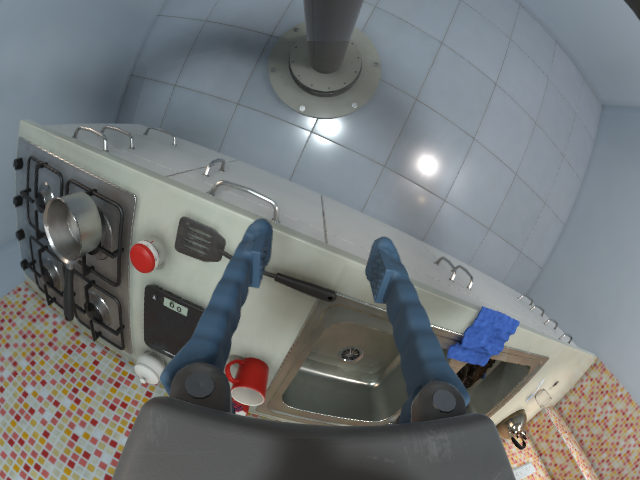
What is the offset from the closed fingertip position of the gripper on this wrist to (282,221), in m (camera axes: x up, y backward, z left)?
(0.048, -0.388, 0.085)

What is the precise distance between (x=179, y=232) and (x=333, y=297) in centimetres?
31.7

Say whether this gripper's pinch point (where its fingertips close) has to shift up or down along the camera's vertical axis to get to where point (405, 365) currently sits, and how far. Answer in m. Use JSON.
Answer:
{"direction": "down", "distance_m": 0.049}

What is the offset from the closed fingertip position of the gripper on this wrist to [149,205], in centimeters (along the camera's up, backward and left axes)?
(7.4, -23.9, 33.4)

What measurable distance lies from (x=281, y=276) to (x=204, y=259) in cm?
15.5

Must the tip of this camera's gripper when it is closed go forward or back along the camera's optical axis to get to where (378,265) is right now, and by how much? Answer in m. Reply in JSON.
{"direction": "back", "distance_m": 0.020}

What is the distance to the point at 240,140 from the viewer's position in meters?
1.161

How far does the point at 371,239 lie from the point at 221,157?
0.681 m

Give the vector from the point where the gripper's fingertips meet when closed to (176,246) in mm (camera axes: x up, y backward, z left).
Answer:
(-6, -260, 278)

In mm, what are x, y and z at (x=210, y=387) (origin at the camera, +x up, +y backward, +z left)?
(-42, -59, 31)

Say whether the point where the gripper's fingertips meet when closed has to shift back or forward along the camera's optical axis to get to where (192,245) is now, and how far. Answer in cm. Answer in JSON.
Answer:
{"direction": "forward", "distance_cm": 26.3}

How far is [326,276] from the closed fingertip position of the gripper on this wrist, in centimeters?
30.3

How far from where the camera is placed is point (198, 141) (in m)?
1.152

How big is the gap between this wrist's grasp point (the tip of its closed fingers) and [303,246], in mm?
276

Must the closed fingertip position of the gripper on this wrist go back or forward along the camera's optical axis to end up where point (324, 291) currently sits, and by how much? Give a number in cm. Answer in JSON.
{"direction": "forward", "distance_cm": 28.9}

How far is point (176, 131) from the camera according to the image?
3.688 feet

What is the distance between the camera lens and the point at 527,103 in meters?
1.053

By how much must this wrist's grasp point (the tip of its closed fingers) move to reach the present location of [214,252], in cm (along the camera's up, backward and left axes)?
(-1.6, -27.2, 19.9)

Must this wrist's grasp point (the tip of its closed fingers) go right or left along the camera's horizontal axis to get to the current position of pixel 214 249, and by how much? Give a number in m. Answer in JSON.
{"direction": "left", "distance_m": 0.198}

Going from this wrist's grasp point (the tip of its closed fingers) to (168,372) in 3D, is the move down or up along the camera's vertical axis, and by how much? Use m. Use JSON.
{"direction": "down", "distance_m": 0.034}
